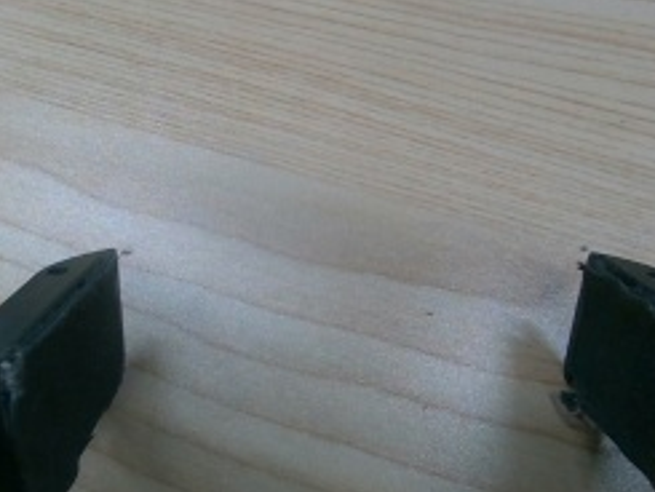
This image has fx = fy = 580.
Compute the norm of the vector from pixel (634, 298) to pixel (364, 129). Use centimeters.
7.0
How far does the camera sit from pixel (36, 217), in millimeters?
114
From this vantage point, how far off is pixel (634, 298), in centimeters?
7.8
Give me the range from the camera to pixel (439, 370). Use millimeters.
105
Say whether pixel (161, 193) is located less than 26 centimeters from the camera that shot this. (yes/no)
yes
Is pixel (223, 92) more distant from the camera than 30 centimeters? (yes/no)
no
